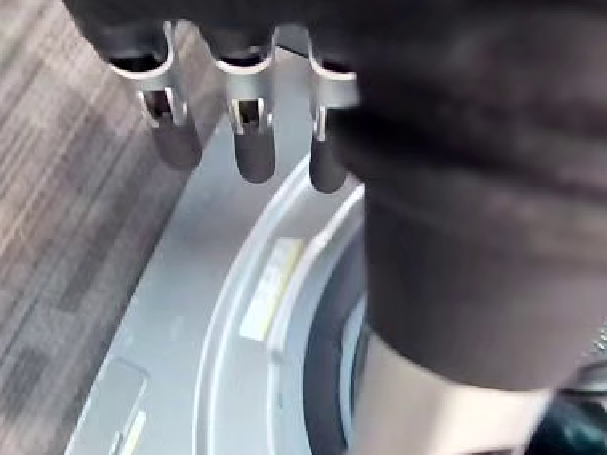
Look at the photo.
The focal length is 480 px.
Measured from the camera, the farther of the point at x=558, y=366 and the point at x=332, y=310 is the point at x=332, y=310.
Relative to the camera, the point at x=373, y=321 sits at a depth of 73 mm.
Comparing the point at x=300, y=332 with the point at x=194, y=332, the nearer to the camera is the point at x=300, y=332.
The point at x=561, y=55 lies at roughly 49 mm from the camera.
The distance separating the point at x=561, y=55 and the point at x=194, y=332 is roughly 387 mm.
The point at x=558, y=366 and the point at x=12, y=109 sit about 530 mm from each other.
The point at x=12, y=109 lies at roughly 475 mm from the camera.
